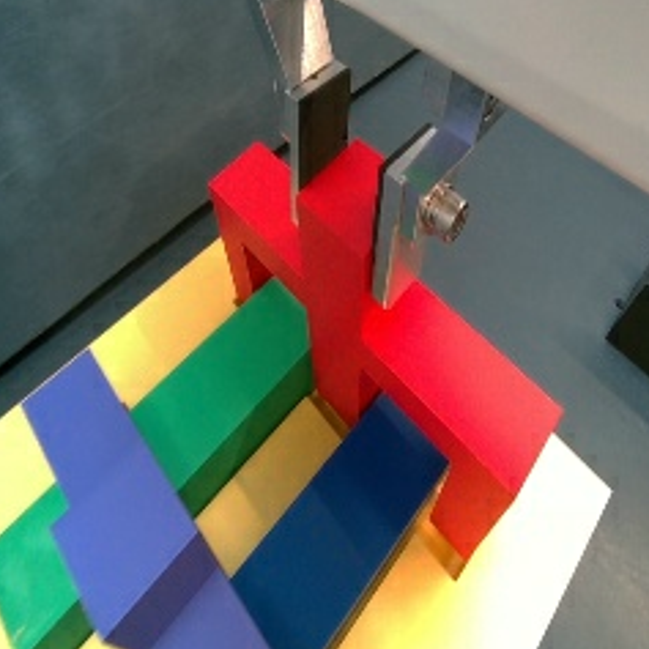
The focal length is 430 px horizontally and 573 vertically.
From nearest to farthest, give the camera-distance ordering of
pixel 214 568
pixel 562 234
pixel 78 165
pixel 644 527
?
pixel 214 568 → pixel 644 527 → pixel 78 165 → pixel 562 234

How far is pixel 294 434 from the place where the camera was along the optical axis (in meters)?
0.215

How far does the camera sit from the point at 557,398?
287 millimetres

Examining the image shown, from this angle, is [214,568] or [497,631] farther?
[497,631]

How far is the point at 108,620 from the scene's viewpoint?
110 millimetres

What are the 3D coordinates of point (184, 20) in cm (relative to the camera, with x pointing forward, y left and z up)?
(32.9, 10.8, 17.6)

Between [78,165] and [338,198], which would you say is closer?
[338,198]

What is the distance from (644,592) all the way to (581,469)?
0.268 feet

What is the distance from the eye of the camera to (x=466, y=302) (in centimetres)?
32.0

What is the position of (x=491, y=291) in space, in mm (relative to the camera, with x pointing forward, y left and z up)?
(326, -127, 19)

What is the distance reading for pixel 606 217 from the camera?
1.191 ft

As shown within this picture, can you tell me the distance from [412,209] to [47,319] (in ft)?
0.933

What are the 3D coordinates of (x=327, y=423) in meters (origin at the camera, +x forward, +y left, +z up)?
(0.218, -0.001, -0.038)

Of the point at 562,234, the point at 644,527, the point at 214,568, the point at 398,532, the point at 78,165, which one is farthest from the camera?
the point at 562,234

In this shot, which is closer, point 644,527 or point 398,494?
point 398,494

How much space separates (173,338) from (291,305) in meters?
0.072

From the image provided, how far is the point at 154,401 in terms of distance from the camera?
190 millimetres

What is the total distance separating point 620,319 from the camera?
295 mm

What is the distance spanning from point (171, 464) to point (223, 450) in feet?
0.071

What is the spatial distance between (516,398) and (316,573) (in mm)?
87

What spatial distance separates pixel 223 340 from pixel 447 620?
0.445 feet

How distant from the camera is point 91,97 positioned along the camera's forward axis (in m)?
0.299

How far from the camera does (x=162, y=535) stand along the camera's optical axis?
12.0 centimetres
